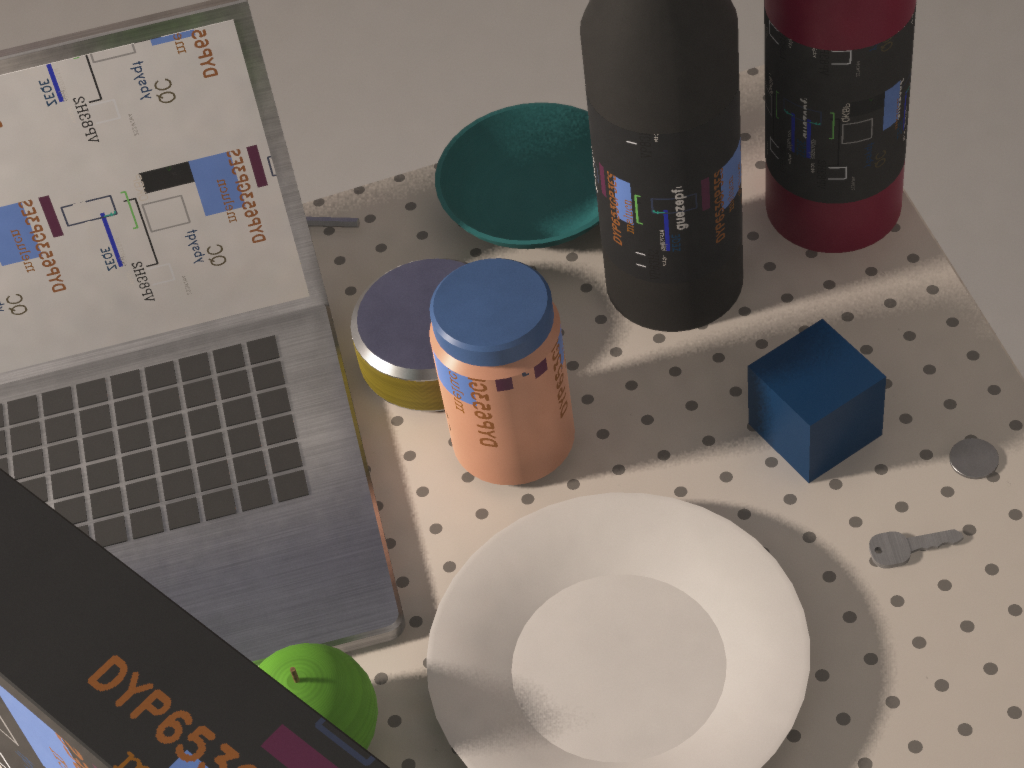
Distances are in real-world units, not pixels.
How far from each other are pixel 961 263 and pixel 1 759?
4.870 feet

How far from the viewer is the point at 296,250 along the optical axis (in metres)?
1.073

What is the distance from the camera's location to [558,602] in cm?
97.7

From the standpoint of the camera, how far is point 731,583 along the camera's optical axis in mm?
965

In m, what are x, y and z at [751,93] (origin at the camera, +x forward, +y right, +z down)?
(1.187, 0.143, -0.173)

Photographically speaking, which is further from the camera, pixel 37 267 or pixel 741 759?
pixel 37 267

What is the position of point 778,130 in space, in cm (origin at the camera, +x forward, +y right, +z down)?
(105.4, 14.1, -13.4)

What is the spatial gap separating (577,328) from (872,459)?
17.9cm

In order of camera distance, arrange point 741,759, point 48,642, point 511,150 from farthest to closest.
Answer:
point 511,150 > point 741,759 > point 48,642

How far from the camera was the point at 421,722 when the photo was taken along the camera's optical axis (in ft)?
3.111

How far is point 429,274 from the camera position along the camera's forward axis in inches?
42.41

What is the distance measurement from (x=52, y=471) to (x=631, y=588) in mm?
314

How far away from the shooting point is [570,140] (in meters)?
1.160

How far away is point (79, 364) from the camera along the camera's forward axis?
109.4 cm

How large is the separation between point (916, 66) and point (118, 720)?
1793 mm

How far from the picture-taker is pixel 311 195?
2225 millimetres

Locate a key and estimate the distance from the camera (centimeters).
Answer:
[904,546], 97.7 centimeters

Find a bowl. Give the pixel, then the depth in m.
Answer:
[521,176], 1.159 m

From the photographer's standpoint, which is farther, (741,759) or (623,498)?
(623,498)
